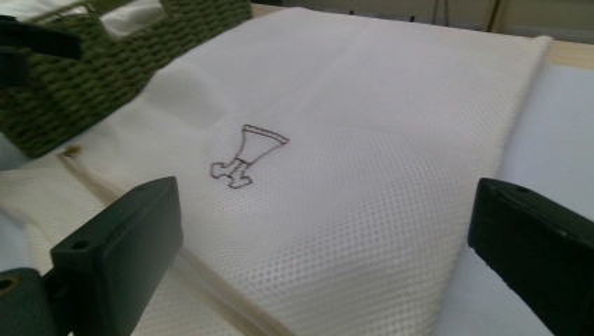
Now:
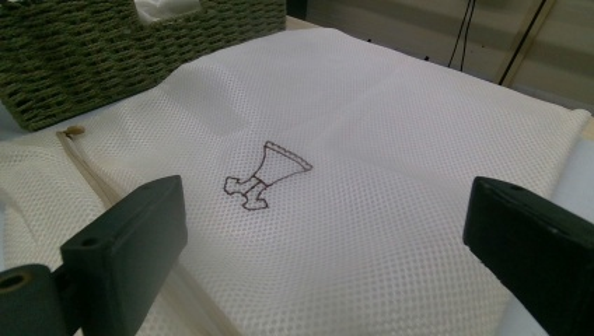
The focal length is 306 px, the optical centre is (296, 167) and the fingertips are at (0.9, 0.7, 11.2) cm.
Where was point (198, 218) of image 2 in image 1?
[190, 204]
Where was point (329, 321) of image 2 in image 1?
[318, 264]
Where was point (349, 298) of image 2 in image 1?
[333, 242]
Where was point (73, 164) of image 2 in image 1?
[75, 178]
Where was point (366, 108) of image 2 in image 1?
[335, 77]
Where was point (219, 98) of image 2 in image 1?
[196, 95]
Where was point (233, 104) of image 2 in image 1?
[209, 97]
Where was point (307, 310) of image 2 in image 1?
[296, 258]
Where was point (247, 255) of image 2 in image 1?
[236, 226]
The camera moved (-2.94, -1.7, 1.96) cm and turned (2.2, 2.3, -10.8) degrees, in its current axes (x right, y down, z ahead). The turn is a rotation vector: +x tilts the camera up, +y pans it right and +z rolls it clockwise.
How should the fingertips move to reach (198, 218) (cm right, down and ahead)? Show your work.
In image 1: (190, 204)
Lens distortion: small
With the camera's turn undone = (190, 204) rotated by (-2.2, -2.3, 10.8) degrees = (169, 194)
Parallax in x = 169 - 198 = -29 px
Pixels from centre = 169 - 296 = -127 px
Depth = (focal length * move right - pixels from centre * move ahead) / parallax = (306 * (-2.94) - (-127) * 1.96) / (-29) = (-899.64 - (-248.92)) / (-29) = -650.72 / (-29) = 22.4 cm
Right of the camera = (x - centre x) * depth / focal length = (198 - 296) * 22.4 / 306 = -7.2 cm
Down from the camera = (y - centre y) * depth / focal length = (218 - 167) * 22.4 / 306 = 3.7 cm
Offset = (right, down, depth) - fingertips = (-7.2, 3.7, 22.4) - (0.9, 0.7, 11.2) = (-8.1, 3.0, 11.2) cm
Between the fingers? no
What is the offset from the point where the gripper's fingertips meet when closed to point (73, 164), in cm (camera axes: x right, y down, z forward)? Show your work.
In image 1: (75, 178)
Lens distortion: small
With the camera's turn undone = (75, 178) rotated by (-2.2, -2.3, 10.8) degrees = (57, 146)
Parallax in y = 146 - 164 = -18 px
Pixels from centre = 146 - 167 = -21 px
Depth = (focal length * move down - pixels from centre * move ahead) / parallax = (306 * (-1.7) - (-21) * 1.96) / (-18) = (-520.2 - (-41.16)) / (-18) = -479.04 / (-18) = 26.6 cm
Right of the camera ~ -19.6 cm
Down from the camera ~ -0.3 cm
Offset = (right, down, depth) - fingertips = (-19.6, -0.3, 26.6) - (0.9, 0.7, 11.2) = (-20.5, -1.0, 15.4) cm
Between the fingers? no
